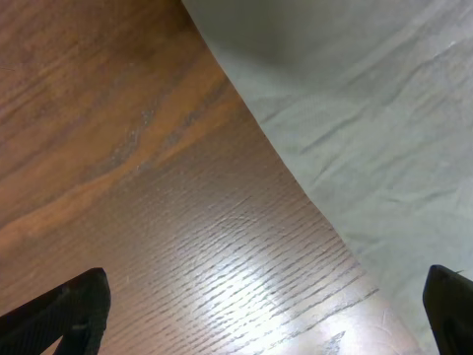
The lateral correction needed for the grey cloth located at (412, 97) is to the right.
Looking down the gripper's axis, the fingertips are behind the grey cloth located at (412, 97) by 4.8 in.
